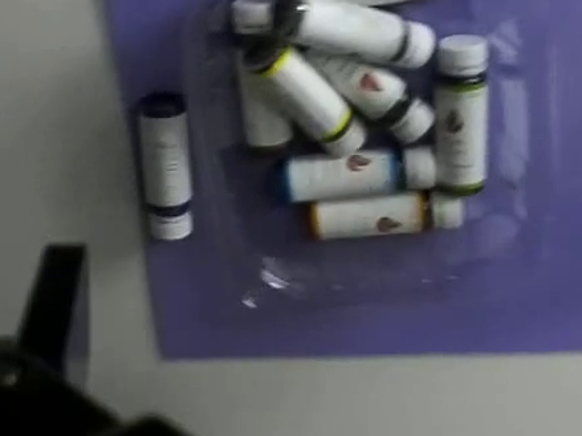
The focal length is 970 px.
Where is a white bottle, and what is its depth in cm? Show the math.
Pixel: (464, 53)
Endpoints: (462, 35), (462, 194)
Apparent span = 194 - 35 = 159 px
Physical span ~ 8.1 cm
Depth = focal length * physical span / apparent span = 970 * 8.1 / 159 = 49.4 cm
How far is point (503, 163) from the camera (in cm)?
50.6
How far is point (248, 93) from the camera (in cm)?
48.3
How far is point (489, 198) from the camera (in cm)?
51.5
